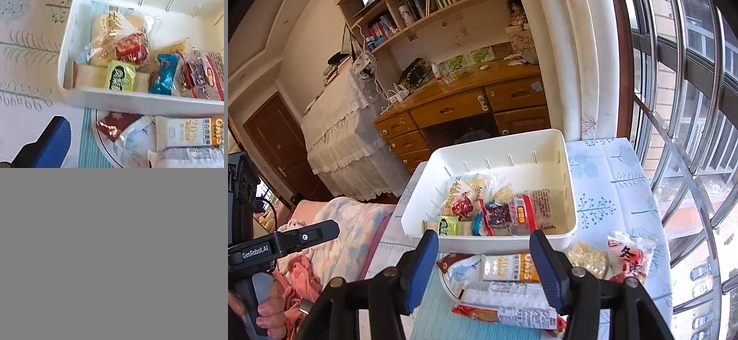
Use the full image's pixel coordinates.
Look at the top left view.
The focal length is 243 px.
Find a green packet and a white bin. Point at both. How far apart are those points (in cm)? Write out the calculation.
Green packet: pixel (122, 77), depth ~ 33.4 cm
White bin: pixel (107, 99), depth ~ 30.2 cm
Gap in the image plane ~ 3.1 cm
Depth gap = 33.4 - 30.2 = 3.2 cm
Total distance = sqrt(gap in the image plane**2 + depth gap**2) = sqrt(3.1**2 + 3.2**2) = 4.5 cm
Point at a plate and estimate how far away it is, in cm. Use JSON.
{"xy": [107, 151], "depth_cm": 32.5}
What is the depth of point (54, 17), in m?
0.415
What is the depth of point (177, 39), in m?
0.474
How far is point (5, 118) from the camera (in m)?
0.300
